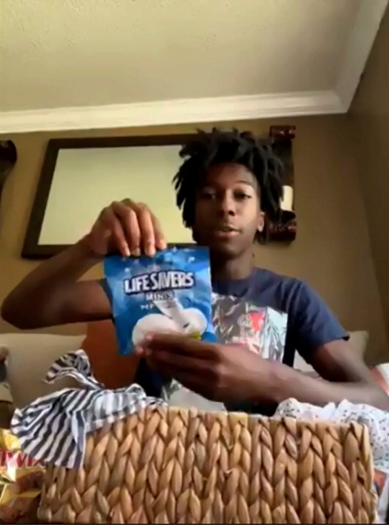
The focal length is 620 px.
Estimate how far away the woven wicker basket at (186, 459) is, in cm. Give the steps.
Edge pixels: (46, 470), (373, 470)
Real span: about 32.6 cm
Apparent span = 373 - 46 = 327 px
Depth = focal length * real span / apparent span = 620 * 32.6 / 327 = 61.8 cm
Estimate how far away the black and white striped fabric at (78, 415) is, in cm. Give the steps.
Edge pixels: (30, 457), (135, 383)
Real span: about 14.1 cm
Apparent span = sqrt((135 - 30)^2 + (457 - 383)^2) = 128 px
Depth = focal length * real span / apparent span = 620 * 14.1 / 128 = 68.3 cm
